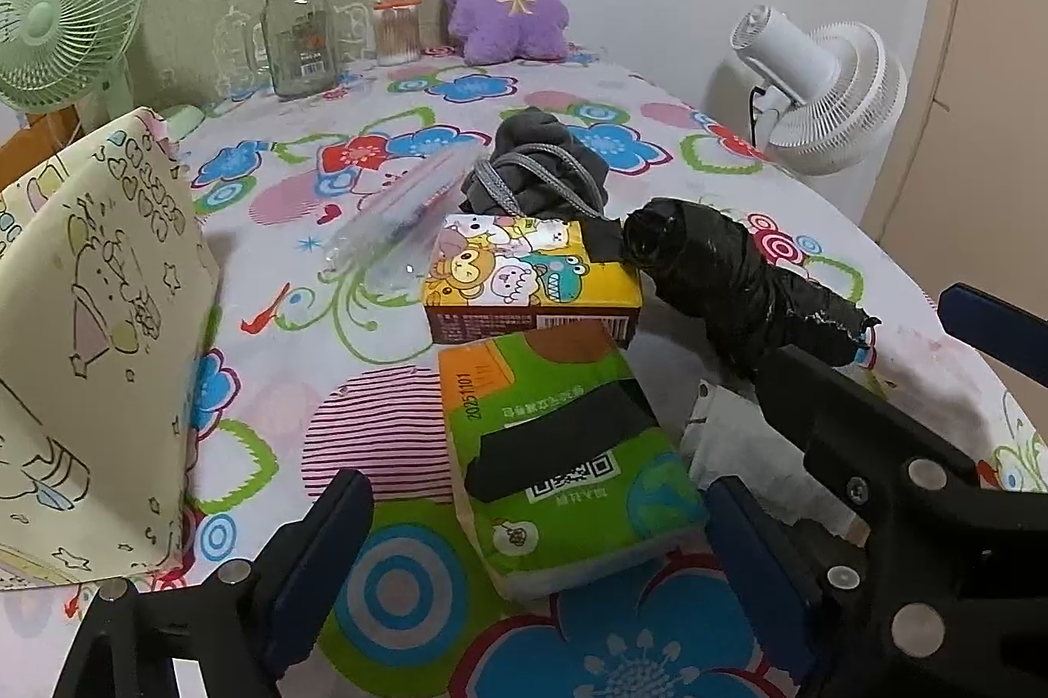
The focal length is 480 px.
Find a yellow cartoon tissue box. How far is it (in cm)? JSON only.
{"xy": [530, 278], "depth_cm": 15.6}
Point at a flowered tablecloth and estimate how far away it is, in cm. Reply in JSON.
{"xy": [630, 670], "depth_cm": 9.5}
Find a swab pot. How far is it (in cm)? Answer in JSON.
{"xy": [396, 33], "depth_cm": 44.0}
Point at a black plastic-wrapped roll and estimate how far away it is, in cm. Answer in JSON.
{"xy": [730, 287], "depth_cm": 13.5}
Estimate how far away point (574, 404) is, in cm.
12.3
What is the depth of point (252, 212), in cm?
24.0
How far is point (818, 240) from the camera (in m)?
0.221
